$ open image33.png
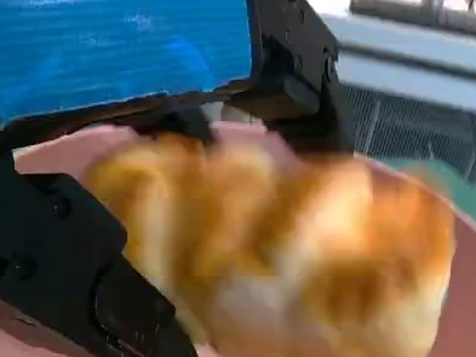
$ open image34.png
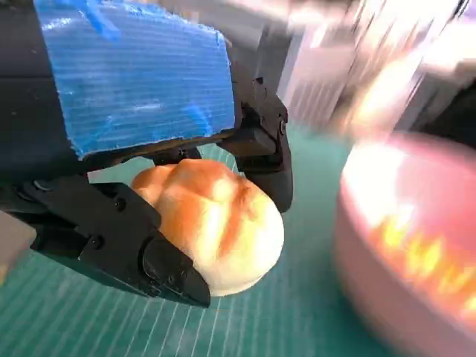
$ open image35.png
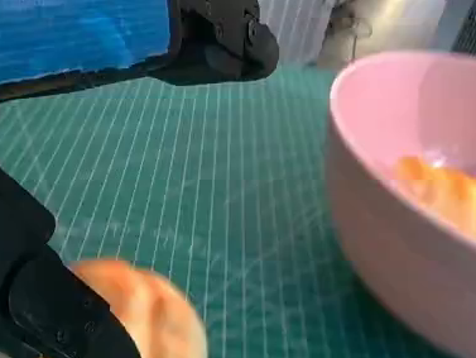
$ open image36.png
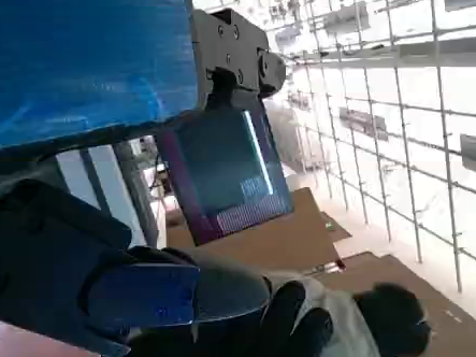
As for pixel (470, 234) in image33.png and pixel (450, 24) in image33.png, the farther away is pixel (450, 24) in image33.png.
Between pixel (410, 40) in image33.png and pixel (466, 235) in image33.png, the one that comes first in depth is pixel (466, 235) in image33.png.
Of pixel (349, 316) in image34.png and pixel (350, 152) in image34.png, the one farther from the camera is pixel (350, 152) in image34.png.
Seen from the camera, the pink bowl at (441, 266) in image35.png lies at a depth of 184 millimeters.
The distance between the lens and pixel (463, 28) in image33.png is 1083 millimeters.
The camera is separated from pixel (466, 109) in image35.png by 321 millimeters.
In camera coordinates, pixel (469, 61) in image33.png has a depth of 999 millimeters.
